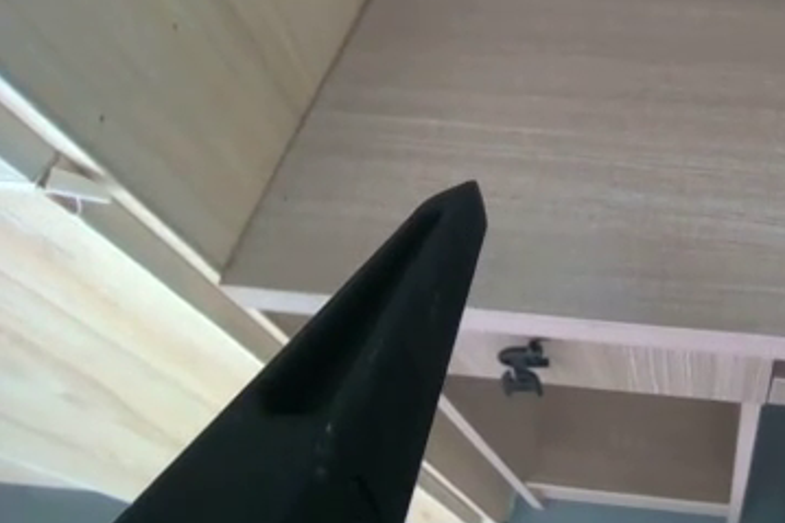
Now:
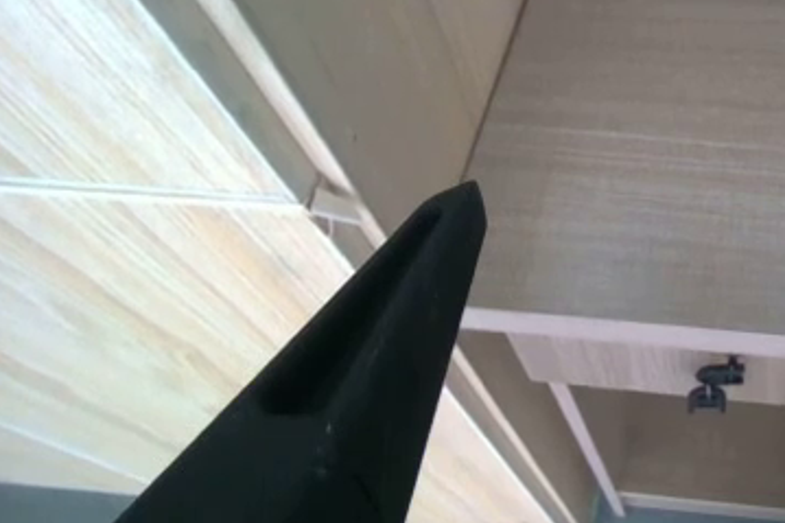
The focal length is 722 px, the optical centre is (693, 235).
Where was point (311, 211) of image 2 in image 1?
[46, 189]
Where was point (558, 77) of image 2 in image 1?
[390, 67]
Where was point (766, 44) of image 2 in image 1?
[601, 34]
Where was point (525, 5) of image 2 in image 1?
out of view
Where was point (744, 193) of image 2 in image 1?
[551, 179]
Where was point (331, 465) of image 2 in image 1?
on the gripper
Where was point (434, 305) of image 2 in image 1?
on the gripper
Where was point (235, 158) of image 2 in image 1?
out of view
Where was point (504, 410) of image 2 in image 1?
hidden
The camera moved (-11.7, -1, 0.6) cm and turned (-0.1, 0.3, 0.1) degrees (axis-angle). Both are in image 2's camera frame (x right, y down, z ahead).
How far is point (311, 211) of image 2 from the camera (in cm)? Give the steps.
Same point in image 1: (46, 189)
Lens distortion: too large to triangulate
Estimated depth ≈ 28.9 cm
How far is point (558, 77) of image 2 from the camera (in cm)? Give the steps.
Same point in image 1: (390, 67)
Lens distortion: small
Corrected for the turn = (390, 67) rotated by (0.1, -0.3, -0.1) degrees = (385, 66)
Disparity in x = 385 - 558 = -173 px
Pixels from centre = 385 - 693 = -308 px
Depth = (focal length × move right - pixels from centre × move ahead) / disparity = (722 × (-11.7) - (-308) × 0.6) / (-173) = (-8447.4 - (-184.8)) / (-173) = -8262.6 / (-173) = 47.8 cm
